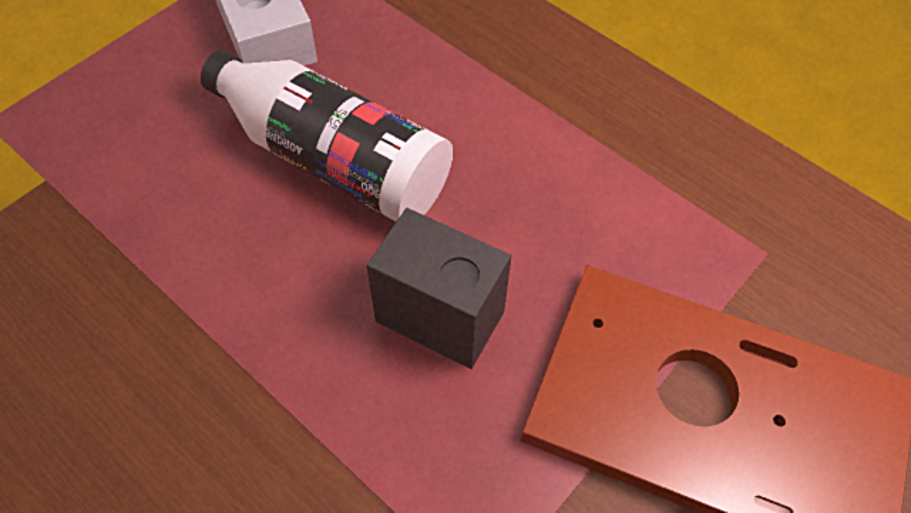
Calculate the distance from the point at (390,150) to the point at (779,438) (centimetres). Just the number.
28.0
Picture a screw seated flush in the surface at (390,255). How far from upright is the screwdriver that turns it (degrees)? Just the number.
0
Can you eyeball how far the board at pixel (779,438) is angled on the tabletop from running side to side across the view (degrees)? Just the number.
22
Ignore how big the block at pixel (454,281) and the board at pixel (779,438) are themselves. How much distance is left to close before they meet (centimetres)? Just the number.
3.8
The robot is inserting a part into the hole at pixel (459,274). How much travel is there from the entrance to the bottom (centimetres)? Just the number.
0.3
